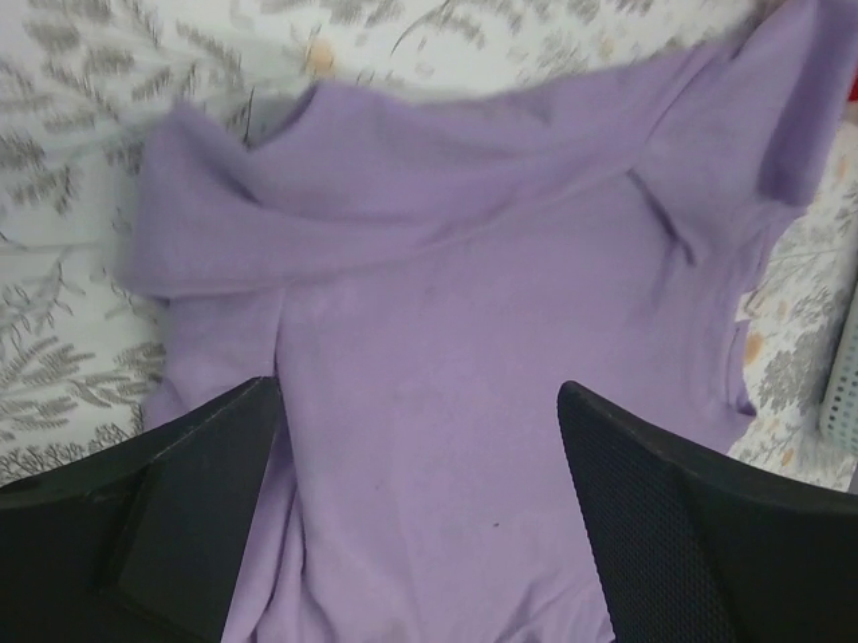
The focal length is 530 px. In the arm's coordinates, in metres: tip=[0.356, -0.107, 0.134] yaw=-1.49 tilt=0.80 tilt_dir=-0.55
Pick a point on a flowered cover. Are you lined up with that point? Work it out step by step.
Flowered cover: at (94, 70)
Spot straight below the gripper: (308, 322)
Offset right in the picture ≈ -0.066 m
Offset up in the picture ≈ 0.096 m
Picture right, in the arm's axes = (cos(yaw), sin(yaw)) = (cos(-1.49), sin(-1.49)) = (0.081, -0.997)
Picture up, in the arm's axes = (-sin(yaw), cos(yaw)) = (0.997, 0.081)
Move = offset right × picture right + offset up × picture up = -0.066 × (0.081, -0.997) + 0.096 × (0.997, 0.081) = (0.090, 0.074) m
Goal = tip + move = (0.356, -0.107) + (0.090, 0.074) = (0.446, -0.033) m
Length of the move = √(0.090² + 0.074²) = 0.117 m
Lined up (within 0.02 m)? 0.117 ≥ 0.02, so no
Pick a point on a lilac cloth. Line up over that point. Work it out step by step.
Lilac cloth: at (431, 264)
Spot straight below the gripper: (308, 322)
Offset right in the picture ≈ 0.076 m
Offset up in the picture ≈ 0.017 m
Picture right, in the arm's axes = (cos(yaw), sin(yaw)) = (cos(-1.49), sin(-1.49)) = (0.081, -0.997)
Picture up, in the arm's axes = (-sin(yaw), cos(yaw)) = (0.997, 0.081)
Move = offset right × picture right + offset up × picture up = 0.076 × (0.081, -0.997) + 0.017 × (0.997, 0.081) = (0.023, -0.074) m
Goal = tip + move = (0.356, -0.107) + (0.023, -0.074) = (0.379, -0.181) m
Length of the move = √(0.023² + (-0.074)²) = 0.077 m
Lined up before moving (within 0.02 m)? 0.077 ≥ 0.02, so no
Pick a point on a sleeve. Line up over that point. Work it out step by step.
Sleeve: at (746, 133)
Spot straight below the gripper: (308, 322)
Offset right in the picture ≈ 0.336 m
Offset up in the picture ≈ 0.096 m
Picture right, in the arm's axes = (cos(yaw), sin(yaw)) = (cos(-1.49), sin(-1.49)) = (0.081, -0.997)
Picture up, in the arm's axes = (-sin(yaw), cos(yaw)) = (0.997, 0.081)
Move = offset right × picture right + offset up × picture up = 0.336 × (0.081, -0.997) + 0.096 × (0.997, 0.081) = (0.123, -0.327) m
Goal = tip + move = (0.356, -0.107) + (0.123, -0.327) = (0.479, -0.434) m
Length of the move = √(0.123² + (-0.327)²) = 0.349 m
Lined up before moving (within 0.02 m)? 0.349 ≥ 0.02, so no
